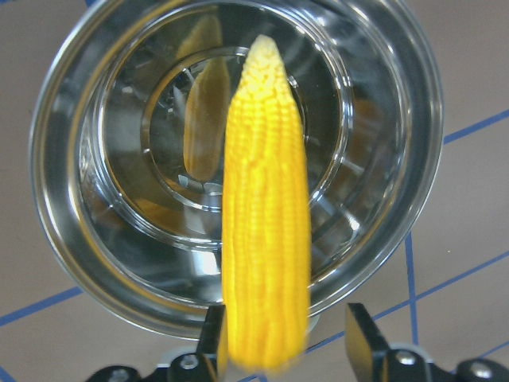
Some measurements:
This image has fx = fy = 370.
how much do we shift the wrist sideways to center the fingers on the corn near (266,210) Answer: 0.7cm to the left, approximately.
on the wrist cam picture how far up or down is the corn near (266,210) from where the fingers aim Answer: Go 4.1cm up.
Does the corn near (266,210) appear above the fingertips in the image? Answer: Yes.
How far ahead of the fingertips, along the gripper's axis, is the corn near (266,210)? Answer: Around 5.8cm to go.
